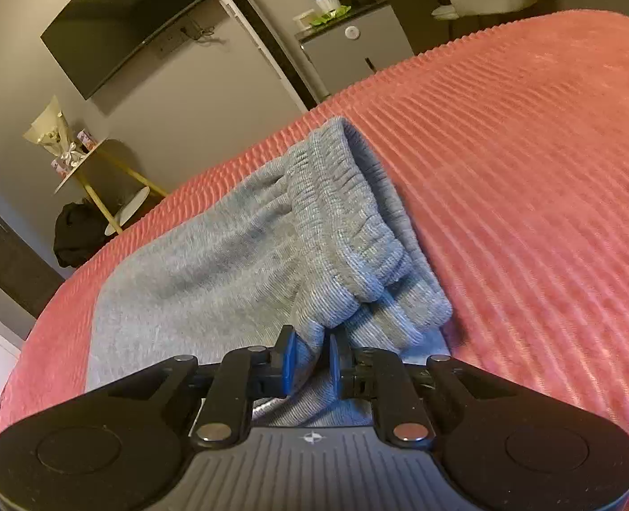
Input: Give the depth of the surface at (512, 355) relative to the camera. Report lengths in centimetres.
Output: 16.5cm.
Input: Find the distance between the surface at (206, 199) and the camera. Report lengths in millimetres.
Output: 535mm.
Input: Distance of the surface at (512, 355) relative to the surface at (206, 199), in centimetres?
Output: 49.6cm.
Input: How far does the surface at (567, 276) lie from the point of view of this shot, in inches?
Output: 6.9in.
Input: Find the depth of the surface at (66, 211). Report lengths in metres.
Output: 1.726m.
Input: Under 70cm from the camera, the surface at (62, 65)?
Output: No.
